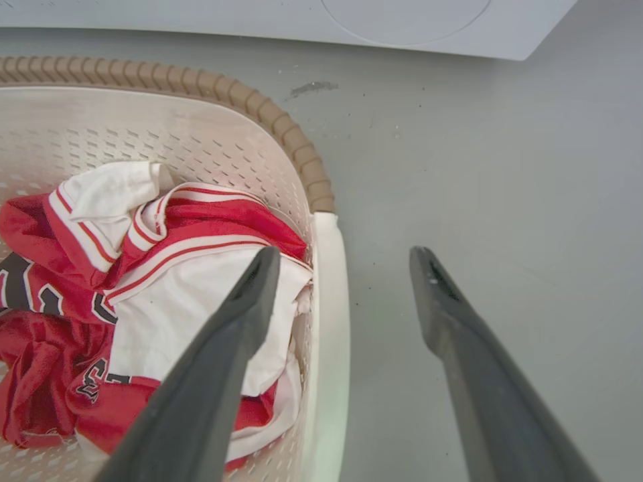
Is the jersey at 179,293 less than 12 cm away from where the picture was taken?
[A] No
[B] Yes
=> [A]
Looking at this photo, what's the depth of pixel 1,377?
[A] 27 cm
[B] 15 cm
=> [A]
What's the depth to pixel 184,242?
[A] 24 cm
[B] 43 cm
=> [A]
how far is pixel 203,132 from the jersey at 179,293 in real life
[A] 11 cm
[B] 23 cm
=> [A]
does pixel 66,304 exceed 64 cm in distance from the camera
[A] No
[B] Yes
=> [A]
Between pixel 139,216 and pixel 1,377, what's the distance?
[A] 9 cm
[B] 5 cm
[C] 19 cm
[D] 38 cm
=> [C]
